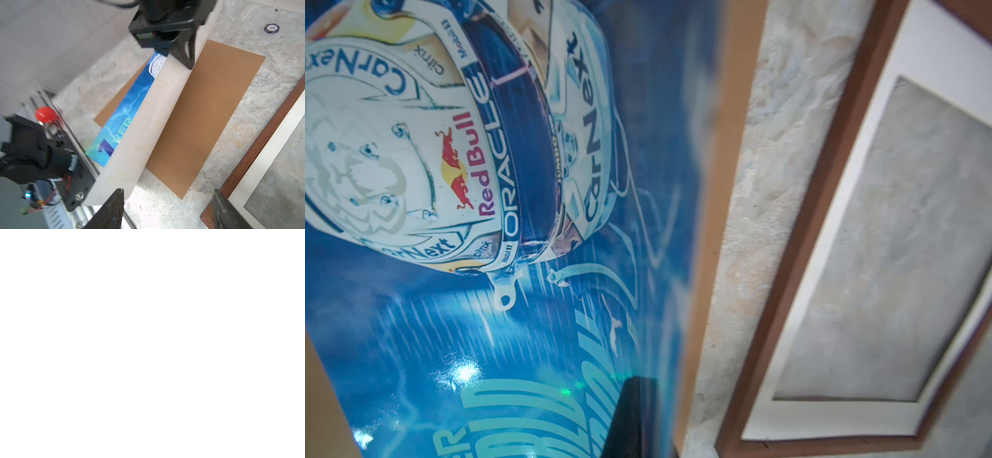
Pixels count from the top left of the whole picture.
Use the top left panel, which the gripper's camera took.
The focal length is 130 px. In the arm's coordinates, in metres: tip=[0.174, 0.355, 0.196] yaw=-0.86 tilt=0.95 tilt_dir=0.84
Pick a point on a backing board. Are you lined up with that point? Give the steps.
Backing board: at (200, 118)
Spot straight below the gripper: (185, 194)
Gap right in the picture ≈ 0.048 m
Gap up in the picture ≈ 0.152 m
Picture right, in the arm's axes = (cos(yaw), sin(yaw)) = (cos(-0.86), sin(-0.86)) = (0.652, -0.758)
Picture up, in the arm's axes = (-sin(yaw), cos(yaw)) = (0.758, 0.652)
Move = gap right × picture right + gap up × picture up = 0.048 × (0.652, -0.758) + 0.152 × (0.758, 0.652) = (0.147, 0.063) m
Goal = tip + move = (0.174, 0.355) + (0.147, 0.063) = (0.321, 0.418) m
Length of the move = √(0.147² + 0.063²) = 0.160 m
Lined up (within 0.02 m)? 0.160 ≥ 0.02, so no
